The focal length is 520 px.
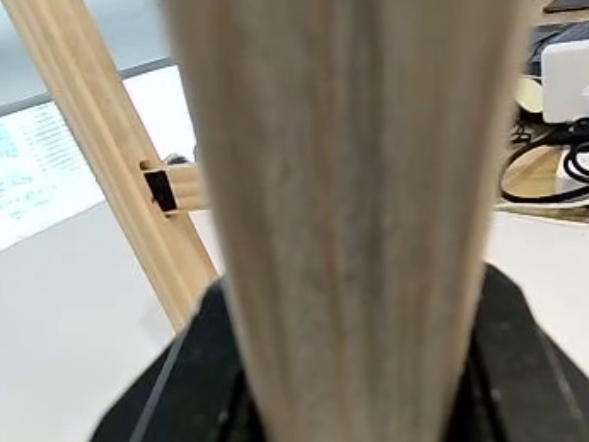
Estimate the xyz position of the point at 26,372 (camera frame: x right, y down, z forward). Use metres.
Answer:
(-0.190, 0.109, 0.399)

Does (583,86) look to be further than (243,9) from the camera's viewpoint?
Yes

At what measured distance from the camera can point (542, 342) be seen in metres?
0.062

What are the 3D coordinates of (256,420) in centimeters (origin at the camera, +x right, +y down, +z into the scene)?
(-0.4, 2.4, 6.4)

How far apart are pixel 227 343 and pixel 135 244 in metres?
0.174

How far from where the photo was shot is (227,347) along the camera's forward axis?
0.222 feet

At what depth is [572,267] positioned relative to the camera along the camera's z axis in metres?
0.331

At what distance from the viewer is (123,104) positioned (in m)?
0.222

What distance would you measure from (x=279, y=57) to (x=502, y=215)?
404mm

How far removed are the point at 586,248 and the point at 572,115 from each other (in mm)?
201

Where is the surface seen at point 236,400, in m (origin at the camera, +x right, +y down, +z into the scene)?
(-0.007, 0.021, 0.062)

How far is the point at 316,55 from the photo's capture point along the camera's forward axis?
0.044 meters

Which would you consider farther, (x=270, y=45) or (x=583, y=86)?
(x=583, y=86)

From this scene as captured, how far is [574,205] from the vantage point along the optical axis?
0.382 metres

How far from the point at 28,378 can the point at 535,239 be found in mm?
380

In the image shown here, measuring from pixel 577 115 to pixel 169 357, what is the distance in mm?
522

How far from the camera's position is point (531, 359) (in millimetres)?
60

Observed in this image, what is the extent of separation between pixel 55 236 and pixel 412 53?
63.7cm

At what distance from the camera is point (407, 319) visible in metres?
0.057

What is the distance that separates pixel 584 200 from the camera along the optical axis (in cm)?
38.2
